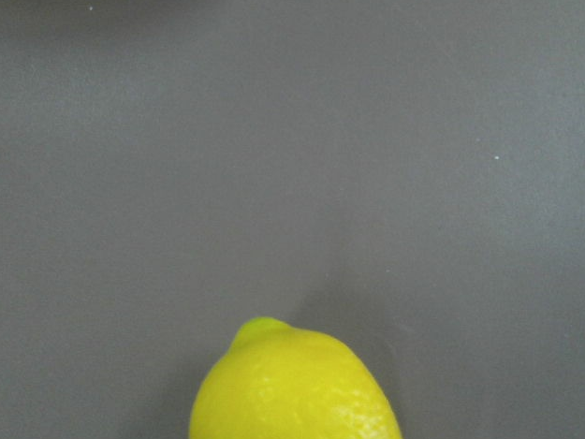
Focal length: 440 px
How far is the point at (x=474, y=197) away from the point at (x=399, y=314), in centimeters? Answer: about 6.3 cm
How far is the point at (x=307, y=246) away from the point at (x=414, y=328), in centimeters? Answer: about 5.6 cm
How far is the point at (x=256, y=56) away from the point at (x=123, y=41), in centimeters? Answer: about 6.4 cm
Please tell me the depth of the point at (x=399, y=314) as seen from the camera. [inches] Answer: about 7.1 in
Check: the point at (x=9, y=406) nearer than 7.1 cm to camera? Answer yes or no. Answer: no
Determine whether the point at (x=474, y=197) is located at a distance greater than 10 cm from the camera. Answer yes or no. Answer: yes
